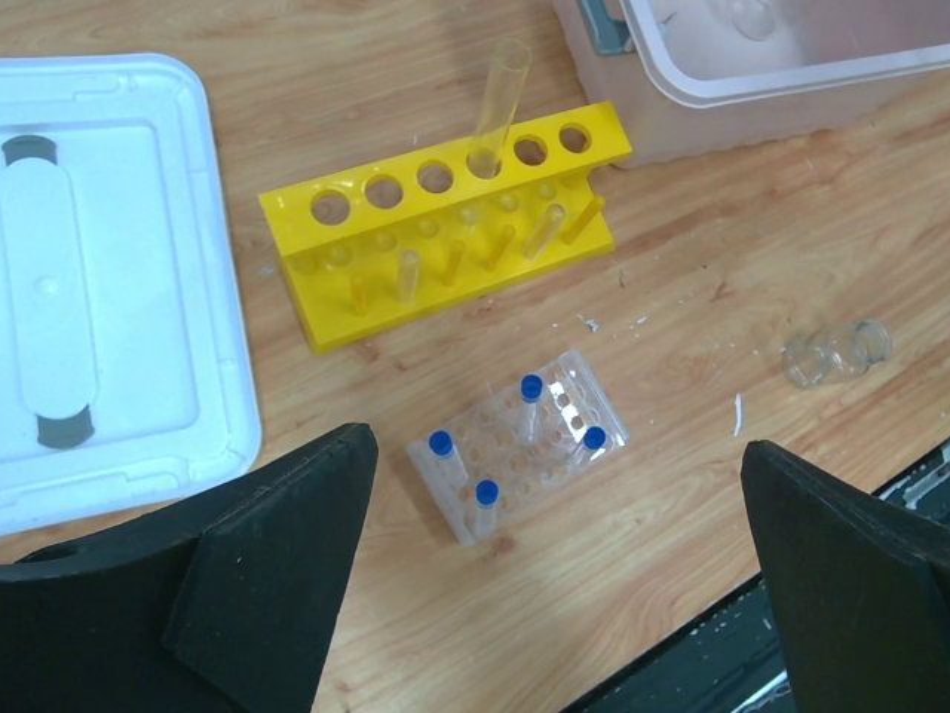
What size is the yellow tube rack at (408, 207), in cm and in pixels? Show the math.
True span ≈ 23.0 cm
Opposite edges: (285, 275), (586, 174)
Apparent span = √((586 − 285)² + (275 − 174)²) = 317 px
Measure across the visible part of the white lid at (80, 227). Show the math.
True span ≈ 29.7 cm
Opposite edges: (76, 58), (89, 514)
Apparent span = √((89 − 76)² + (514 − 58)²) = 456 px
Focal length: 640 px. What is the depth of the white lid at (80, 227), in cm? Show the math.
Depth = focal length × true span ÷ apparent span = 640 × 29.7 ÷ 456 = 41.7 cm
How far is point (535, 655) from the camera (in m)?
0.43
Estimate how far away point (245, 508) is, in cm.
9.3
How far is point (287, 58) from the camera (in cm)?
46.7
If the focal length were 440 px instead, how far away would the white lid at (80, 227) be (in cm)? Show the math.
Depth = focal length × true span ÷ apparent span = 440 × 29.7 ÷ 456 = 28.7 cm
